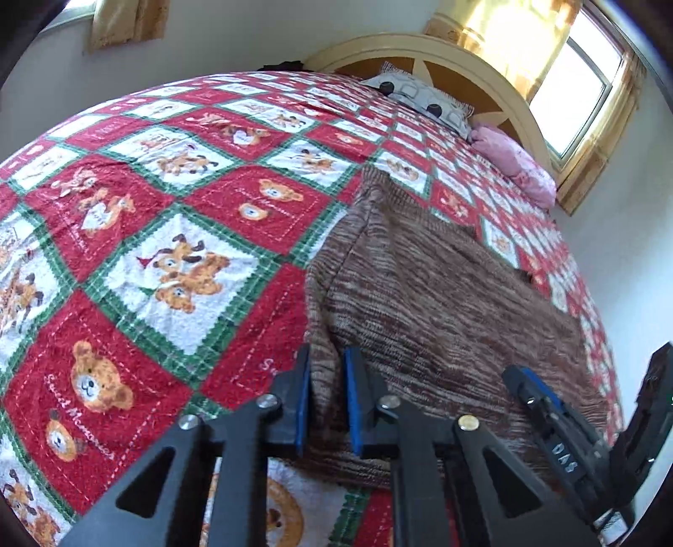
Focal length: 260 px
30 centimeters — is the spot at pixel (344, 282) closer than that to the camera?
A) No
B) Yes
B
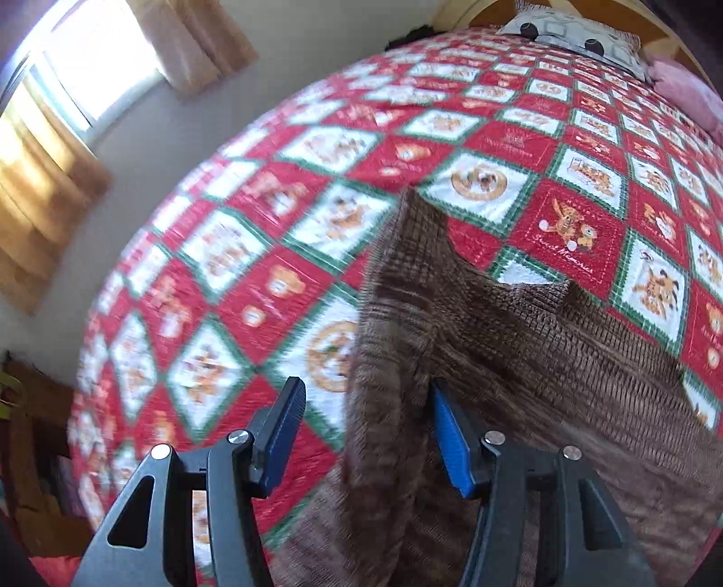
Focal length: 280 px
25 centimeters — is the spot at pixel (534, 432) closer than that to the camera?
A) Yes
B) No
A
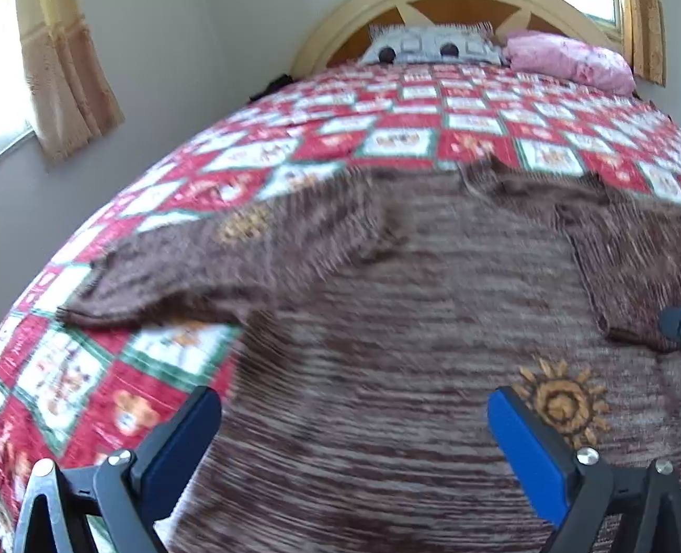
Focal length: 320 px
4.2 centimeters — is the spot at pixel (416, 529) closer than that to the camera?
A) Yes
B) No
B
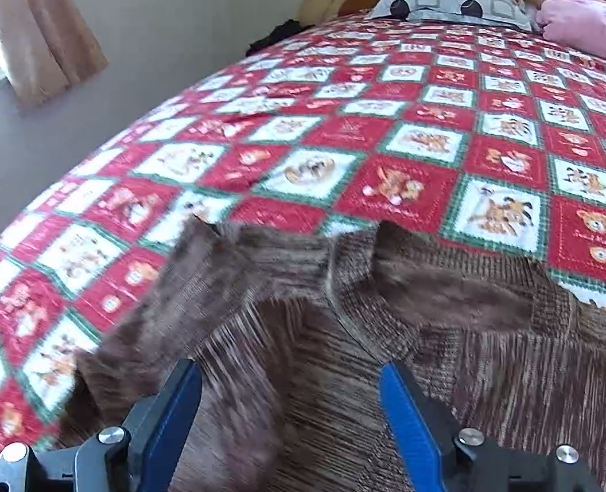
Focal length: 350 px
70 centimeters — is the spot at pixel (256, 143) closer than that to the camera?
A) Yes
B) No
A
